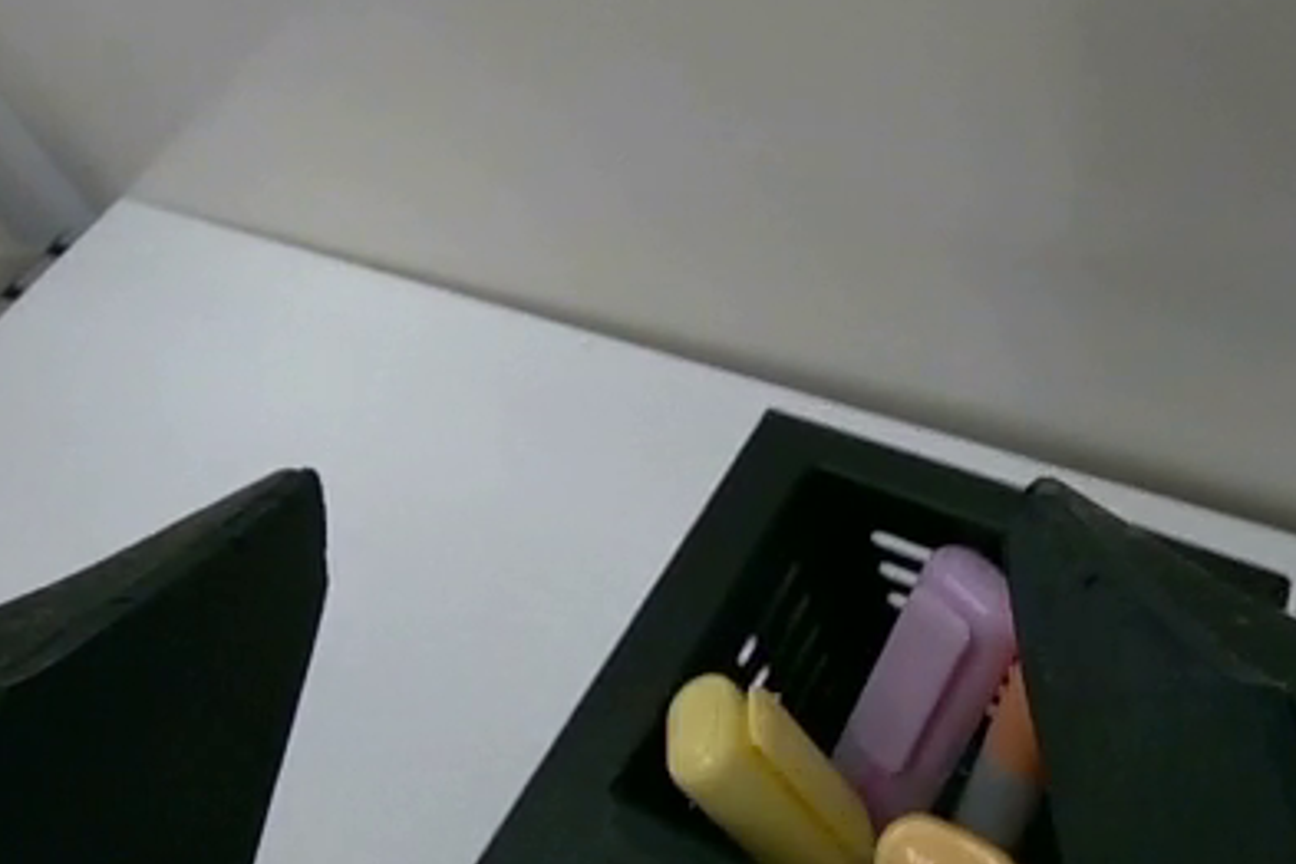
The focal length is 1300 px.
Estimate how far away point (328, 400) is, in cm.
49.2
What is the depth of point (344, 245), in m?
0.537
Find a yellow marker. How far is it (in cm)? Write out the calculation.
Position in the image: (753, 770)
Edges: (735, 836), (816, 750)
Size in the image = sqrt((816 - 735)^2 + (836 - 750)^2) = 118 px
Real size: about 2.1 cm
Depth = focal length * real size / size in the image = 1300 * 2.1 / 118 = 23.1 cm
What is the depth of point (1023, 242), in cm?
33.7
